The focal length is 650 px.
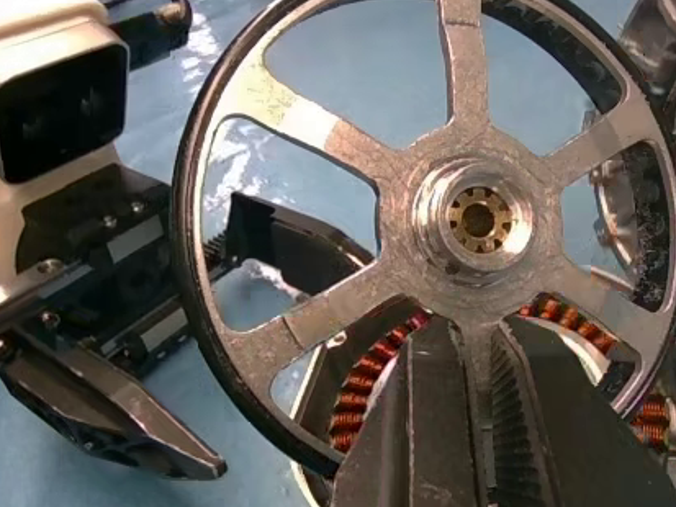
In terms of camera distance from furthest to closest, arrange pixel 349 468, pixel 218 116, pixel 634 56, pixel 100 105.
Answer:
pixel 100 105 → pixel 634 56 → pixel 218 116 → pixel 349 468

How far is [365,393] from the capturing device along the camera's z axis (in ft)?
0.428

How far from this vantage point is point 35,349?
179mm

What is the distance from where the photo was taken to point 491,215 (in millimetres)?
100

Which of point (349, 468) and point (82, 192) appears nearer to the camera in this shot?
point (349, 468)

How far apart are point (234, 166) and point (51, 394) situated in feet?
0.601

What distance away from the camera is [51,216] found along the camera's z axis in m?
0.196

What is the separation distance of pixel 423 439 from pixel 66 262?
0.152 m

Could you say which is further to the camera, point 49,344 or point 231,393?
point 49,344

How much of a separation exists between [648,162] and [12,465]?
0.208 meters

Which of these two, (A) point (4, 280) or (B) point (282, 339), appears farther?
(A) point (4, 280)

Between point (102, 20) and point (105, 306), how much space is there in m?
0.084

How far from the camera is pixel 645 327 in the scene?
10.7 centimetres

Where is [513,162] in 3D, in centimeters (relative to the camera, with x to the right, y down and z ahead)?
(2.8, -1.4, 10.2)

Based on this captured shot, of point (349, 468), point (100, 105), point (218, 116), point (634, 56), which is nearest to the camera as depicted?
point (349, 468)

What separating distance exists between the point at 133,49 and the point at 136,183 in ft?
0.136

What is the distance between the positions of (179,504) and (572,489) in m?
0.151

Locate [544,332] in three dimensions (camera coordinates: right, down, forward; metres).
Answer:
(0.028, 0.011, 0.084)

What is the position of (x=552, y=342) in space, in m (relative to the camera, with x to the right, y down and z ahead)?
(0.028, 0.012, 0.082)

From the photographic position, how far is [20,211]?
0.643 ft

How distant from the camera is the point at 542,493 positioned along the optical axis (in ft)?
0.201

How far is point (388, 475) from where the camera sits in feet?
0.216

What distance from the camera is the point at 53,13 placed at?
0.178 meters
